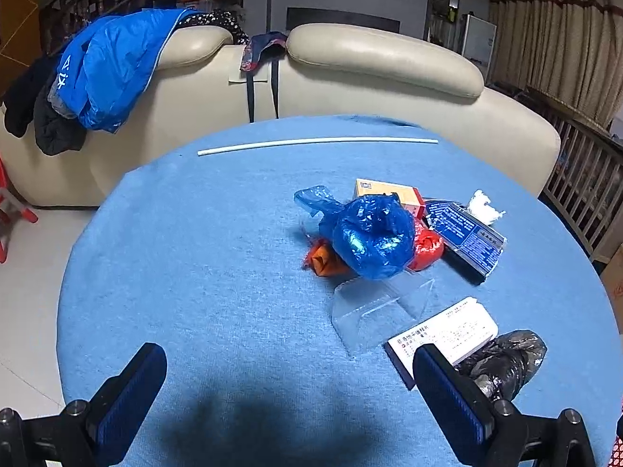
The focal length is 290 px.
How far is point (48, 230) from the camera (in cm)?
112.9
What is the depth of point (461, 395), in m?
0.068
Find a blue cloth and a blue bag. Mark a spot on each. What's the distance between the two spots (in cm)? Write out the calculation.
Blue cloth: pixel (265, 431), depth ≈ 17.4 cm
Blue bag: pixel (371, 231), depth ≈ 19.8 cm
Offset in the image plane ≈ 15.6 cm
Depth offset = 19.8 − 17.4 = 2.4 cm
Straight-line distance = √(offset in the image plane² + depth offset²) = √(15.6² + 2.4²) = 15.8 cm
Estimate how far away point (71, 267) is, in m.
0.264
